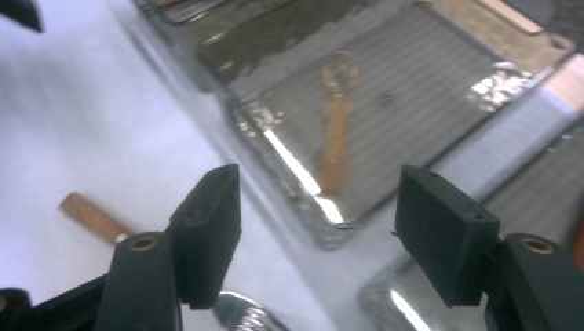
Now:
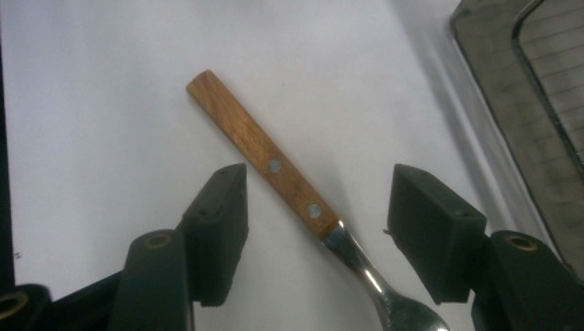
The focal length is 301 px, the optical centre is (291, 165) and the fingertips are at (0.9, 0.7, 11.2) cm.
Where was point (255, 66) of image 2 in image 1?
[107, 179]
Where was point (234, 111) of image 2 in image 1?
[92, 211]
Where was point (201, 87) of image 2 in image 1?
[69, 203]
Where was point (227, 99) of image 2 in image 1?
[87, 205]
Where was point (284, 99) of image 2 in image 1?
[129, 194]
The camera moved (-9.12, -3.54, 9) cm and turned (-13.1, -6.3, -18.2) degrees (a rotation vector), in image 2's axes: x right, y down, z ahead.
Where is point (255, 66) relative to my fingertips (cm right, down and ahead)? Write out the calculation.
Match in image 1: (107, 179)
Lens distortion: small
Corrected for the turn = (107, 179) rotated by (13.1, 6.3, 18.2) degrees = (159, 59)
Parallax in x = 159 - 255 = -96 px
Pixels from centre = 159 - 291 = -132 px
Depth = (focal length × move right - pixels from centre × move ahead) / parallax = (301 × (-9.12) - (-132) × 9) / (-96) = (-2745.12 - (-1188)) / (-96) = -1557.12 / (-96) = 16.2 cm
Right of the camera = (x - centre x) × depth / focal length = (255 - 291) × 16.2 / 301 = -1.9 cm
Down from the camera = (y - centre y) × depth / focal length = (66 - 165) × 16.2 / 301 = -5.3 cm
From the fingertips = (right, down, depth) - fingertips = (-1.9, -5.3, 16.2) - (0.9, 0.7, 11.2) = (-2.8, -6.0, 5.0) cm
Is that point where the fingertips would close? no
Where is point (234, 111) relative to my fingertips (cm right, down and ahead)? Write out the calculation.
Match in image 1: (92, 211)
Lens distortion: small
Corrected for the turn = (92, 211) rotated by (13.1, 6.3, 18.2) degrees = (140, 86)
Parallax in x = 140 - 234 = -94 px
Pixels from centre = 140 - 291 = -151 px
Depth = (focal length × move right - pixels from centre × move ahead) / parallax = (301 × (-9.12) - (-151) × 9) / (-94) = (-2745.12 - (-1359)) / (-94) = -1386.12 / (-94) = 14.7 cm
Right of the camera = (x - centre x) × depth / focal length = (234 - 291) × 14.7 / 301 = -2.8 cm
Down from the camera = (y - centre y) × depth / focal length = (111 - 165) × 14.7 / 301 = -2.6 cm
From the fingertips = (right, down, depth) - fingertips = (-2.8, -2.6, 14.7) - (0.9, 0.7, 11.2) = (-3.7, -3.3, 3.5) cm
Is that point where the fingertips would close? no
